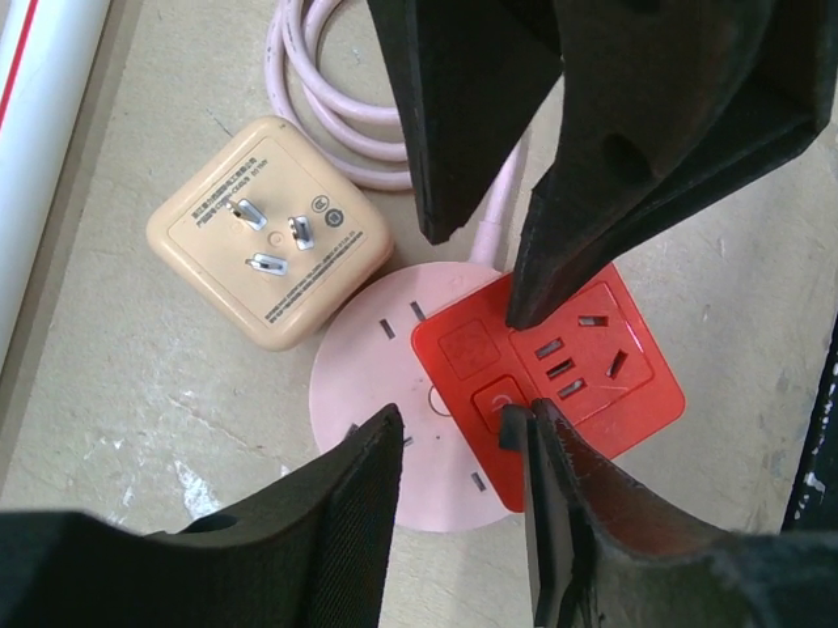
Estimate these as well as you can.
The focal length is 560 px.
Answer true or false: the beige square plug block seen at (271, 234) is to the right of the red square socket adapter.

False.

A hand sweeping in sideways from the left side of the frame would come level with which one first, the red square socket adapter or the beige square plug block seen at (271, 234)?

The beige square plug block.

